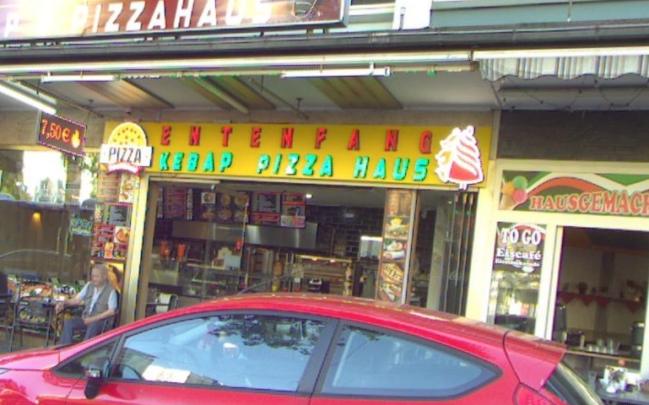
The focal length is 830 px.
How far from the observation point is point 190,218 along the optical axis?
14502 mm

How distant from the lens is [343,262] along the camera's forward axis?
15646 mm

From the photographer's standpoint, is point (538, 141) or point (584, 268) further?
point (584, 268)

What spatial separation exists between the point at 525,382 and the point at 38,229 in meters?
11.5

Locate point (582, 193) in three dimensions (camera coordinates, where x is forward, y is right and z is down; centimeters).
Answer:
(935, 257, -6)

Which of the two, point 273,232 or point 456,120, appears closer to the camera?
point 456,120

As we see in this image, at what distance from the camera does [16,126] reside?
11.8 meters

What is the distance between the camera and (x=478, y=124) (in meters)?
9.80

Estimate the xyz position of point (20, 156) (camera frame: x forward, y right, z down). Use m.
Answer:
(13.30, -5.02, -0.78)

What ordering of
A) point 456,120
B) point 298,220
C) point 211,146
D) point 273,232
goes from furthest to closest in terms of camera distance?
point 273,232 > point 298,220 > point 211,146 > point 456,120

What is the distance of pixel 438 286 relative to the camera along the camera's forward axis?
13415mm

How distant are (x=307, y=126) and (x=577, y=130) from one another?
2.91 meters

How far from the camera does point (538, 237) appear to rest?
9348 mm

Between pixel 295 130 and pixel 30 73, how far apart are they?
323 centimetres

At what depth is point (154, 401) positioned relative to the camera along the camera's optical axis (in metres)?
4.17

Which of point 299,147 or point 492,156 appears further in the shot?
point 299,147

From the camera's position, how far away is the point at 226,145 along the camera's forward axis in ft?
34.9

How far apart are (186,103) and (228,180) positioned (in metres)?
1.09

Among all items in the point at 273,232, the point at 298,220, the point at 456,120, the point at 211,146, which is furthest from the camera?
the point at 273,232

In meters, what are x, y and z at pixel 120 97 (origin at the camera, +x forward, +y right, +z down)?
(10.65, -2.63, -1.33)

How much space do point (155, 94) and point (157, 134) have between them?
2.69 ft

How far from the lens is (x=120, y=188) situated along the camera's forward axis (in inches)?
437

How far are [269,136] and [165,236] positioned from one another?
767cm
